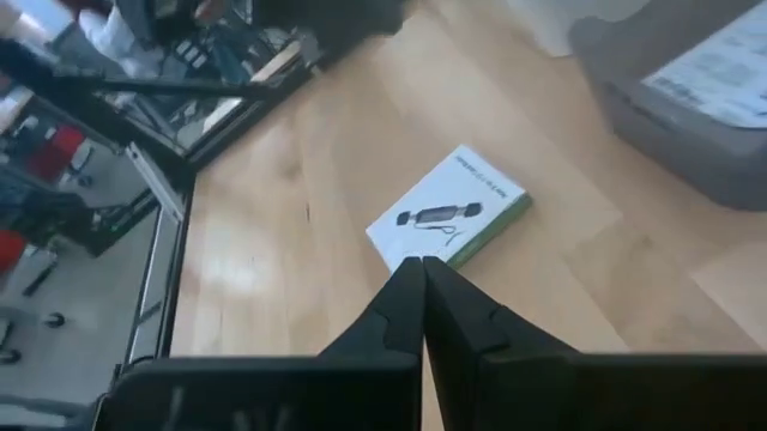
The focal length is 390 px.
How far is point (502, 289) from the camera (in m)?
0.268
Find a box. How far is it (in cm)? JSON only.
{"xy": [464, 202], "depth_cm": 30.4}
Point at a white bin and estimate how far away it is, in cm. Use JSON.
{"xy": [547, 17], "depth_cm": 31.8}
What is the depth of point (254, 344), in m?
0.380
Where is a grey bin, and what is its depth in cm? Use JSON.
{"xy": [710, 151], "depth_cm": 19.3}
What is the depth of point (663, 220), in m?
0.233
